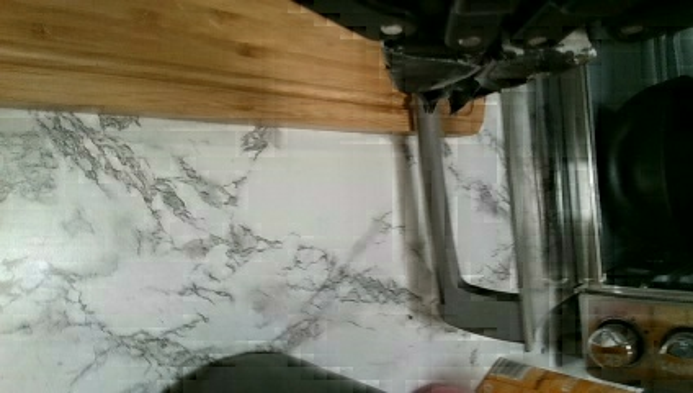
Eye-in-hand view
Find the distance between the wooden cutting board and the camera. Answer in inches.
11.2 inches
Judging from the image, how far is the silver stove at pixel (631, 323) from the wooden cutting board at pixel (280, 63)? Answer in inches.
14.0 inches
